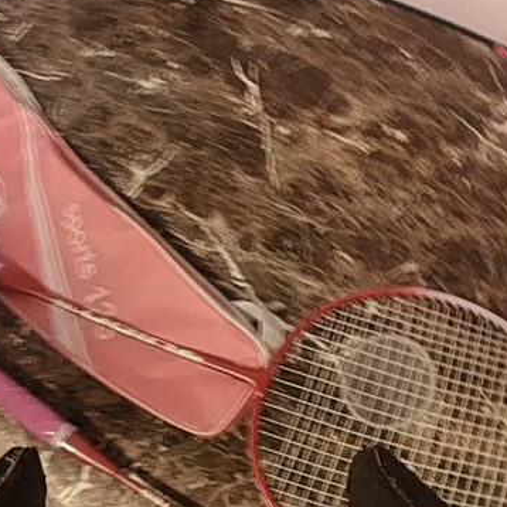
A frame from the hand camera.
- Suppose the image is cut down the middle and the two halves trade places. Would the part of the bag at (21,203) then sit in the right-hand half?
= yes
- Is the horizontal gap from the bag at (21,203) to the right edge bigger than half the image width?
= yes
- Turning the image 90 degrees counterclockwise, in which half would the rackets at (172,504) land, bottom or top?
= bottom
